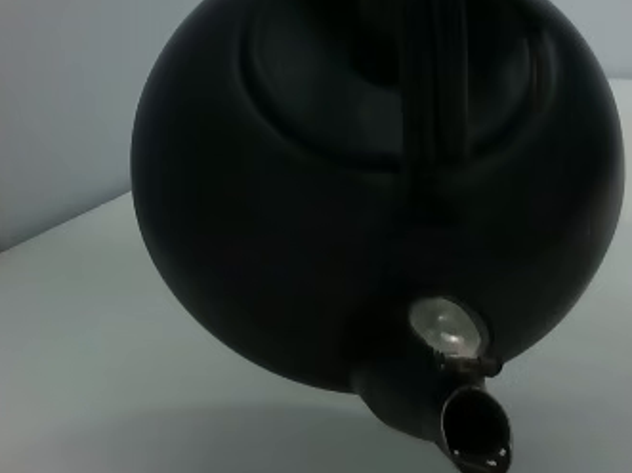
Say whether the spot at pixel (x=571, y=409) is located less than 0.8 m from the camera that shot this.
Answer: yes
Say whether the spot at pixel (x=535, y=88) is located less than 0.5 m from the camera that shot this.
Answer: yes
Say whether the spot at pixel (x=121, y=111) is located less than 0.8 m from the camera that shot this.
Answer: yes
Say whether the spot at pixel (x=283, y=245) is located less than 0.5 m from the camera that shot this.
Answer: yes
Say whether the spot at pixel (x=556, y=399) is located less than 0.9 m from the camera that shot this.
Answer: yes
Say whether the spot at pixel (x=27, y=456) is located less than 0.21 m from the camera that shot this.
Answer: no
